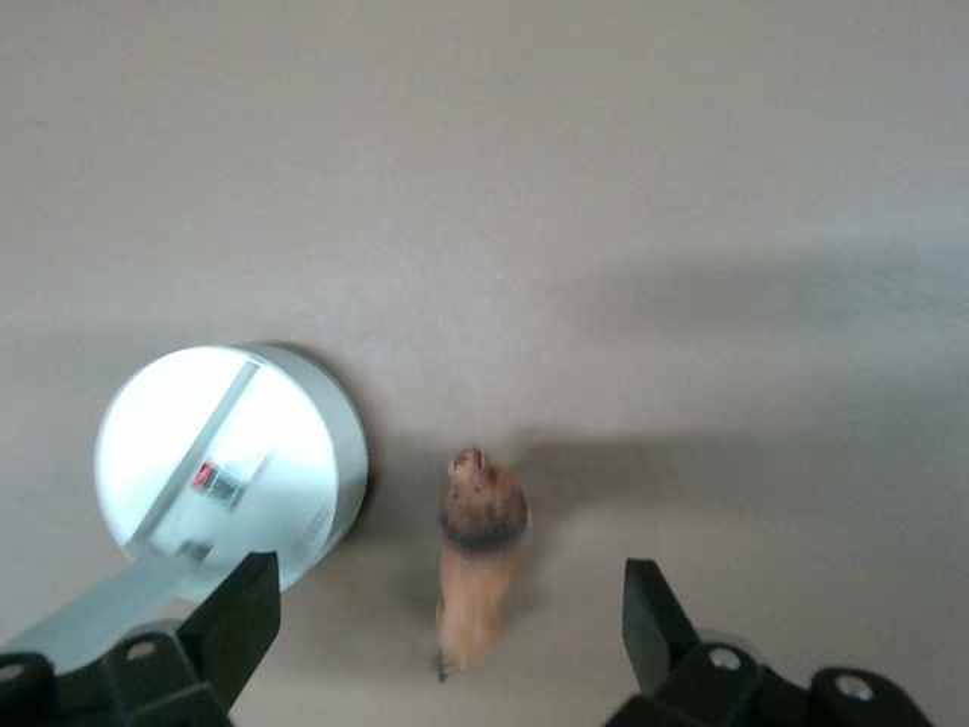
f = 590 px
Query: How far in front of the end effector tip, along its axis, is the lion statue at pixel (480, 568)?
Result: around 1.9 in
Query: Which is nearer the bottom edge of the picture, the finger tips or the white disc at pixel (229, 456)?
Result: the finger tips
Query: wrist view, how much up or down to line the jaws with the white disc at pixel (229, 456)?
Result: up: 0.5 in
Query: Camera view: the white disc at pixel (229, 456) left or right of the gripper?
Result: left
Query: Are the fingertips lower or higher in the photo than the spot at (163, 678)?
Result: higher
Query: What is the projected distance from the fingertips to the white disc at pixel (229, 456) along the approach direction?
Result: around 4.2 in
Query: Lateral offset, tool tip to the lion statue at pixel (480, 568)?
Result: right: 0.3 in
